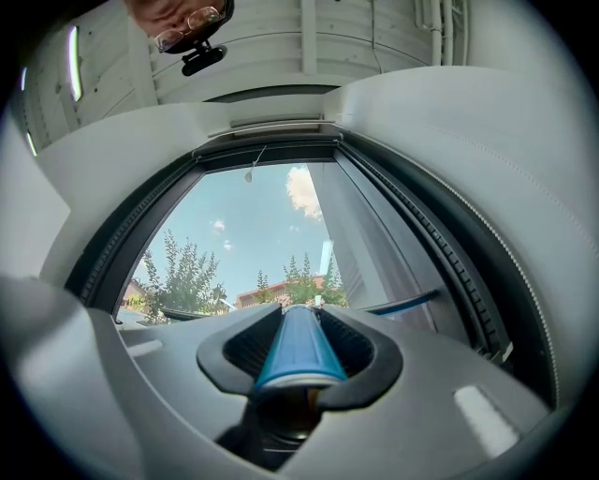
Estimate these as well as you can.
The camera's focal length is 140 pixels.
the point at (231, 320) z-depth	6.6 centimetres.
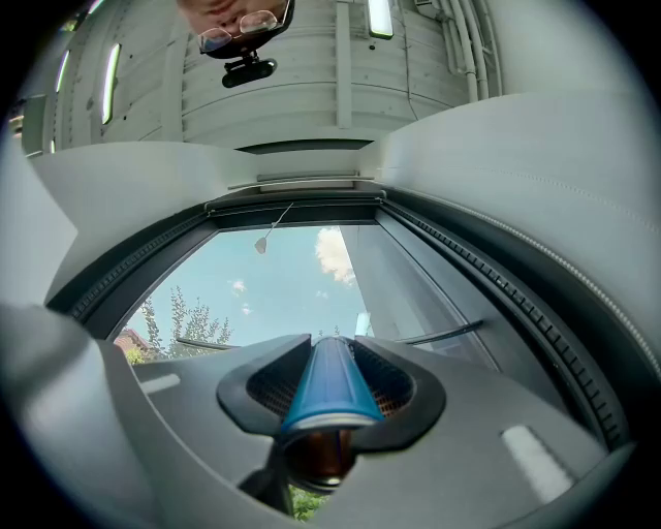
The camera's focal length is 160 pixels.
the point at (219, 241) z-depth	49.5 centimetres.
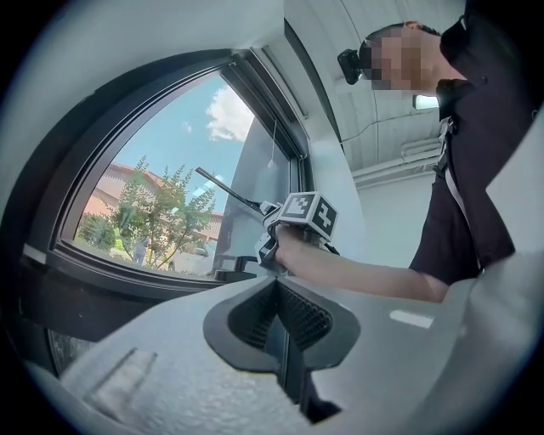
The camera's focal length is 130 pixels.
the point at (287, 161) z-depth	83.5 centimetres.
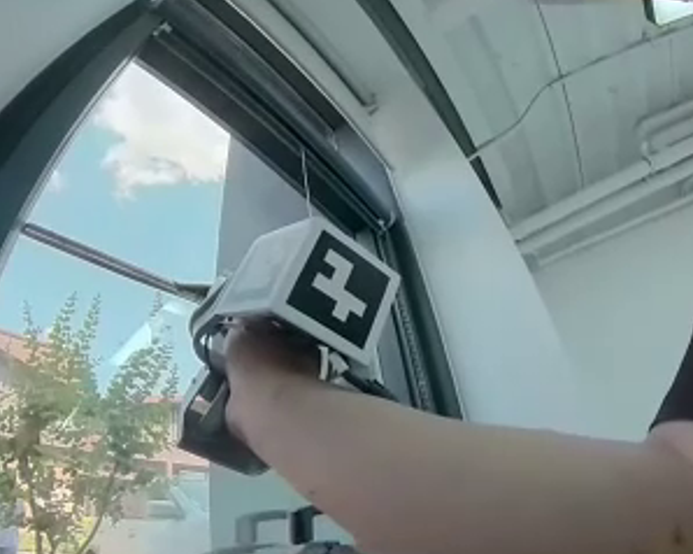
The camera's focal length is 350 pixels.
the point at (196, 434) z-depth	20.6 centimetres.
